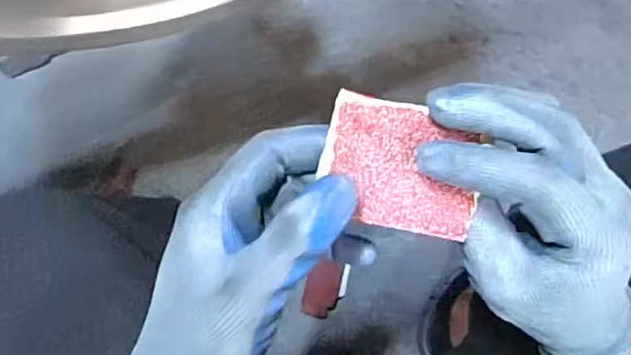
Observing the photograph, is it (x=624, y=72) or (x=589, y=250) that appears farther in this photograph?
(x=624, y=72)

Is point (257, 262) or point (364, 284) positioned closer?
point (257, 262)

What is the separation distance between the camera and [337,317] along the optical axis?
833mm

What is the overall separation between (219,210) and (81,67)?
712 mm

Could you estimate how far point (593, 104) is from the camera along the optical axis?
89.0 cm

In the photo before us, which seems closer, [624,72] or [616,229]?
[616,229]

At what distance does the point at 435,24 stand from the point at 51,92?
588 mm

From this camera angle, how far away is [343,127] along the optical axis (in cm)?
29.4

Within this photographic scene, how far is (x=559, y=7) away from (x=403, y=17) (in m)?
0.238

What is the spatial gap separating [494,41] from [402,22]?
0.472 ft

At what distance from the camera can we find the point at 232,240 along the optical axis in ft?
0.939

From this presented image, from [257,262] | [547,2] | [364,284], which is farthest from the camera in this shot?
[547,2]

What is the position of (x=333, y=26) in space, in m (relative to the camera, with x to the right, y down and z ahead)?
(0.027, -0.233, 0.924)

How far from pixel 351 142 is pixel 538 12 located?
0.745 m

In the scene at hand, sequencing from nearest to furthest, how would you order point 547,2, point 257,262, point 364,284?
point 257,262 → point 364,284 → point 547,2

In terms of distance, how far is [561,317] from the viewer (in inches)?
11.68

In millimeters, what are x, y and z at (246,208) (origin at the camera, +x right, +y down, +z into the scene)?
(-33, 15, 291)

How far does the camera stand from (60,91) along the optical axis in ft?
2.917

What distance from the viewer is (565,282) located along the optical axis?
281 mm

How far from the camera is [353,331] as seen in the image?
0.831 metres

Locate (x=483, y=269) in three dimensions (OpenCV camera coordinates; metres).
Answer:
(0.083, 0.045, 0.296)

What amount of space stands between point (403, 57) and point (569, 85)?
0.253m

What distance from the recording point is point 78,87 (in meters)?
0.895
